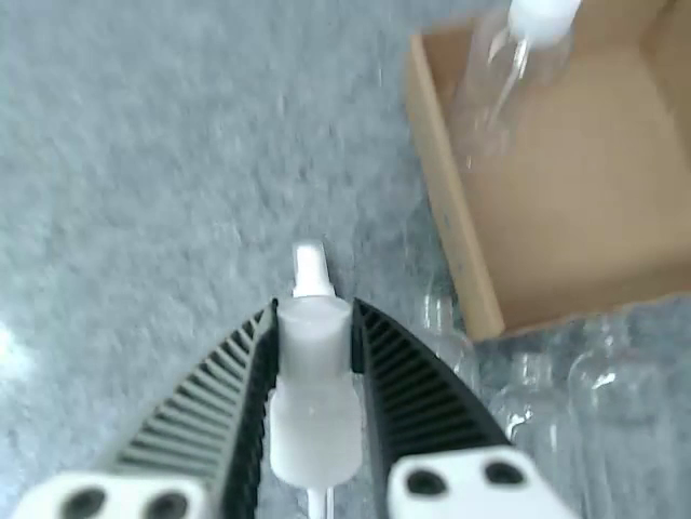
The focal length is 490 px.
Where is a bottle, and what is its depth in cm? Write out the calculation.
Position in the image: (620, 399)
Edge pixels: (577, 426), (669, 412)
Span in pixels = sqrt((669 - 577)^2 + (426 - 412)^2) = 93 px
Real span: about 4.3 cm
Depth = focal length * real span / span in pixels = 490 * 4.3 / 93 = 22.7 cm
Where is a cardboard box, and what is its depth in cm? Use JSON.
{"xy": [572, 226], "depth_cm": 25.9}
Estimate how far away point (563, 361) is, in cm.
23.9
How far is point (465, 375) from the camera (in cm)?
24.2
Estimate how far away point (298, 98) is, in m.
0.278
